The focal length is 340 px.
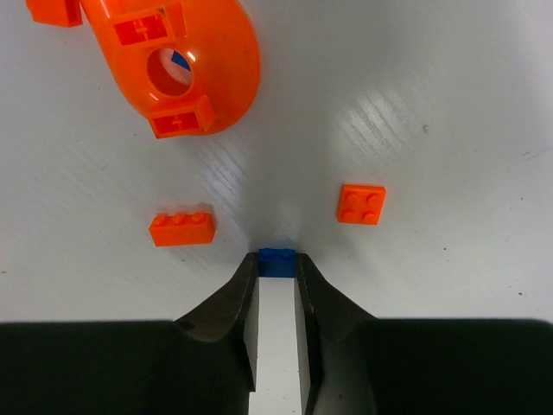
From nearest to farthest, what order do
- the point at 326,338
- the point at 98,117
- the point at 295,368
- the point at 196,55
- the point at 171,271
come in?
the point at 326,338, the point at 196,55, the point at 98,117, the point at 171,271, the point at 295,368

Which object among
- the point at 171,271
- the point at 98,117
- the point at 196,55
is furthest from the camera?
the point at 171,271

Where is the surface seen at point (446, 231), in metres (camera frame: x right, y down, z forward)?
(0.067, 0.008, 0.138)

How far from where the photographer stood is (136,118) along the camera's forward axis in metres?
0.115

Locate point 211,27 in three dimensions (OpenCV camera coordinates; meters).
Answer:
(-0.019, -0.049, 0.090)

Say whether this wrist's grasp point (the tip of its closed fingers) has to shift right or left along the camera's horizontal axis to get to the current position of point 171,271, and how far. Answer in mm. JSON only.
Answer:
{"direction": "left", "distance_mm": 49}

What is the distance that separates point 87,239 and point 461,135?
155 mm

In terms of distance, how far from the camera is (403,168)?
122 millimetres

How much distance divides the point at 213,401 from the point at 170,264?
0.101 meters

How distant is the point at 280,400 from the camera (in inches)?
8.81

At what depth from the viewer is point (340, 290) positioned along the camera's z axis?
0.160 metres

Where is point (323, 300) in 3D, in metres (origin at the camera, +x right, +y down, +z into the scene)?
(0.011, 0.024, 0.092)

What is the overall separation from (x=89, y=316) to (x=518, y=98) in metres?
0.212

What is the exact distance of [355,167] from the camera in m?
0.123

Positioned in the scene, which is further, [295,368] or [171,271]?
[295,368]

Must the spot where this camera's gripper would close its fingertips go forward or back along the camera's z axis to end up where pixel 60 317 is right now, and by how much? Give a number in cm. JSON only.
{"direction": "forward", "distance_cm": 3.1}

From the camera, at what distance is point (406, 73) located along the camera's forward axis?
104 mm

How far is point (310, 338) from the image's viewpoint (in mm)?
85

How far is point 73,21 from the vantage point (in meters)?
0.095

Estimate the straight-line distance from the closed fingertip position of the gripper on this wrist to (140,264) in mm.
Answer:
63

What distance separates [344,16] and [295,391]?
8.19 inches

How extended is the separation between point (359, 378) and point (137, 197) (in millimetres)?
113

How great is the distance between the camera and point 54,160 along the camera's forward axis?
0.412 ft

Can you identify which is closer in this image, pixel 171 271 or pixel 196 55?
pixel 196 55

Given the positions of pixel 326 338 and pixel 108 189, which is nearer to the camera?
pixel 326 338

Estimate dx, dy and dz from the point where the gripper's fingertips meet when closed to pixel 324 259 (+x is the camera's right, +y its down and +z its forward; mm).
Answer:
(21, -1, 0)

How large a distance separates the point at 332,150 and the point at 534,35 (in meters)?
0.066
